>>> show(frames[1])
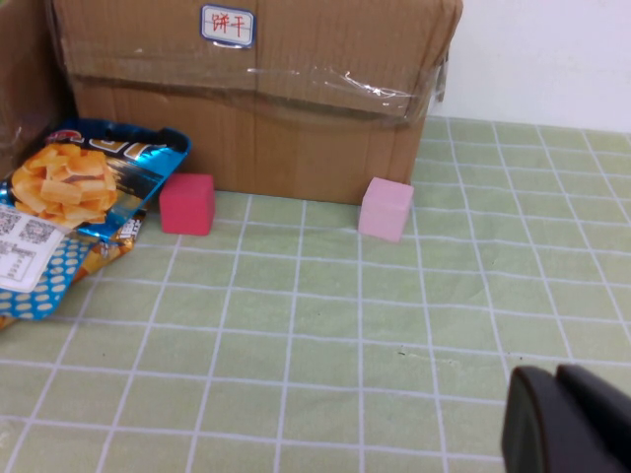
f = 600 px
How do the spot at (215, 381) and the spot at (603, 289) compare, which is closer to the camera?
the spot at (215, 381)
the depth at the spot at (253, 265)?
19.2 in
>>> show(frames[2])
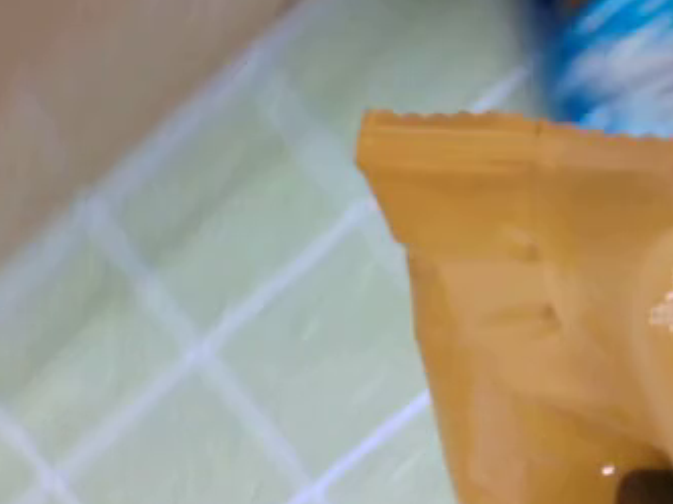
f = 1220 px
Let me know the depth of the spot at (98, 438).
11.2 in
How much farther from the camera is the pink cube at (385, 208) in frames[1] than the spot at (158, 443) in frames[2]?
9.2 in
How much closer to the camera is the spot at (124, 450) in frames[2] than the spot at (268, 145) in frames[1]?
9.5 in
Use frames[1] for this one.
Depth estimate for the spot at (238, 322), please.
17.3 in
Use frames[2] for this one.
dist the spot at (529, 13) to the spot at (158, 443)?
5.0 in
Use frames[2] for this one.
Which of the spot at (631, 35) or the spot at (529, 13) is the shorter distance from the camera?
the spot at (631, 35)
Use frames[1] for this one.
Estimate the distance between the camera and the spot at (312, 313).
17.8 in
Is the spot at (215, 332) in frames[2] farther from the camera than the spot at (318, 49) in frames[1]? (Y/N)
N
